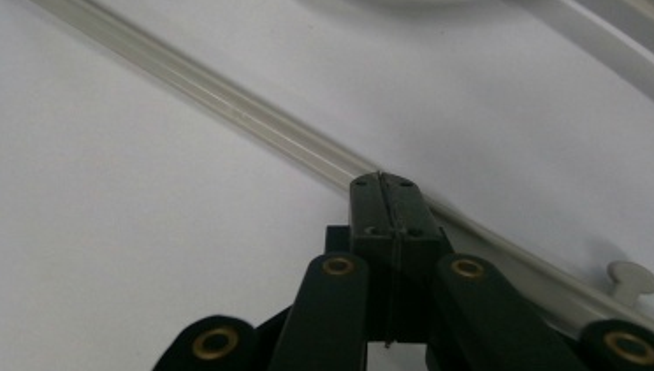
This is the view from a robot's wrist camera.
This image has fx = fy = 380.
Operator: Estimate the distance from the camera to point column 442, row 343. Measure in millimetres. A rough figure will do.
Robot: 66 millimeters
Operator: How far away does point column 633, row 101 sit from the point where this was shot? Measure in millimetres. A rough figure will do.
Robot: 104 millimeters
Operator: Point column 633, row 101 to point column 442, row 343, how far? Measure in millimetres. A rough figure will do.
Robot: 92 millimeters
